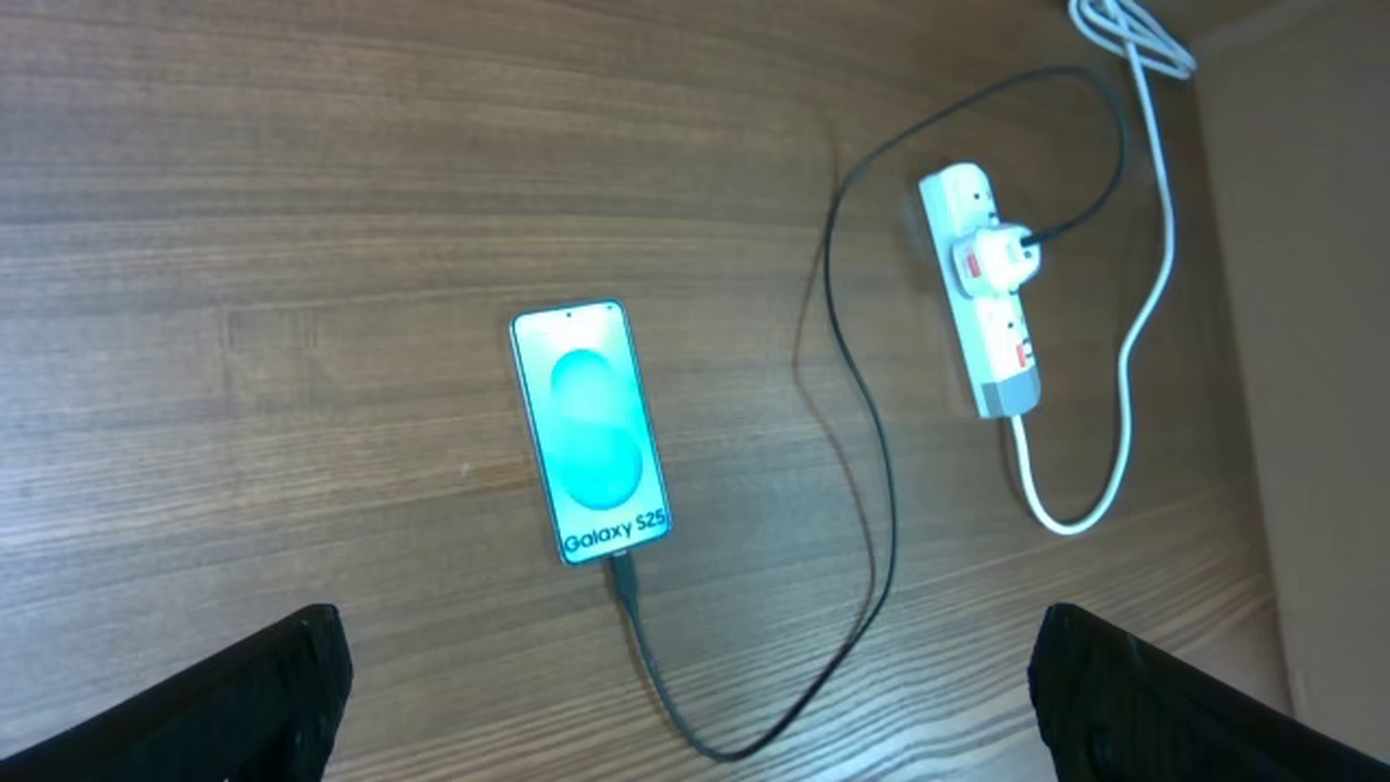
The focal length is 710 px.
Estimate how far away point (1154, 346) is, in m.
0.72
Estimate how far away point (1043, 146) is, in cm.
66.8
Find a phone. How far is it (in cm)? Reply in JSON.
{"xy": [572, 339], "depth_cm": 41.4}
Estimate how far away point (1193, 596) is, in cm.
70.6
